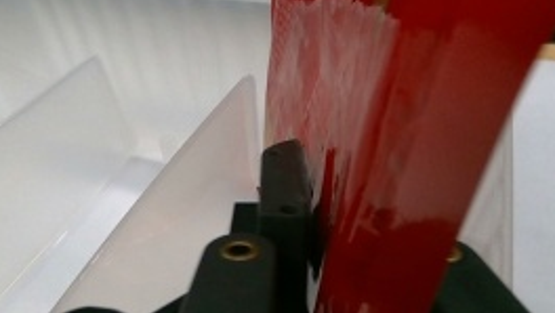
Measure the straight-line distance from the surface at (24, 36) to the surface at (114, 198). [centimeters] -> 9.1 centimeters or so.
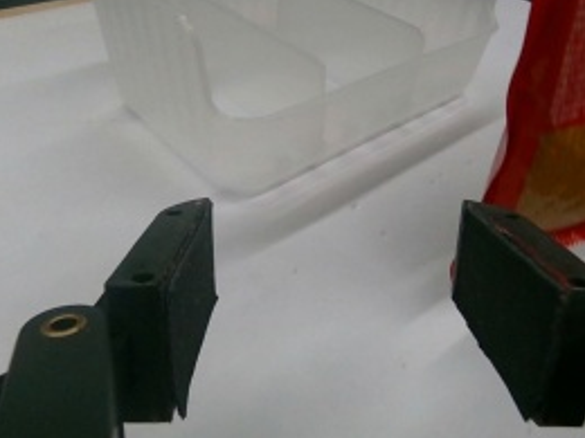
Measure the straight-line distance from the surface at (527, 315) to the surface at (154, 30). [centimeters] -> 19.0 centimeters or so.
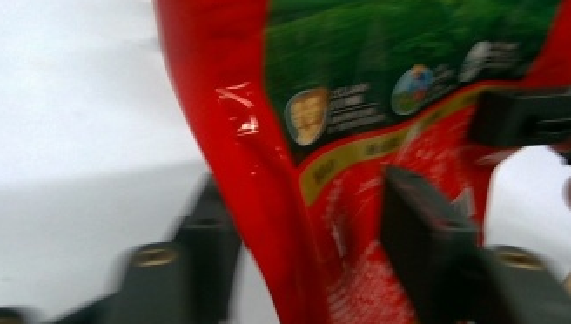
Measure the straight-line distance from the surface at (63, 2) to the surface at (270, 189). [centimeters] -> 29.2 centimeters or so.
